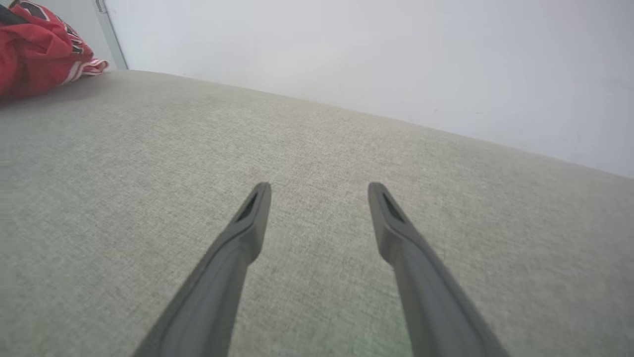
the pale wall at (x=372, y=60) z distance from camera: 17.9 inches
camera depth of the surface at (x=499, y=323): 4.2 inches
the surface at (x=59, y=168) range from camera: 7.2 inches
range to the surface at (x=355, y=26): 17.2 inches
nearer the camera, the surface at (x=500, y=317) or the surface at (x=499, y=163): the surface at (x=500, y=317)
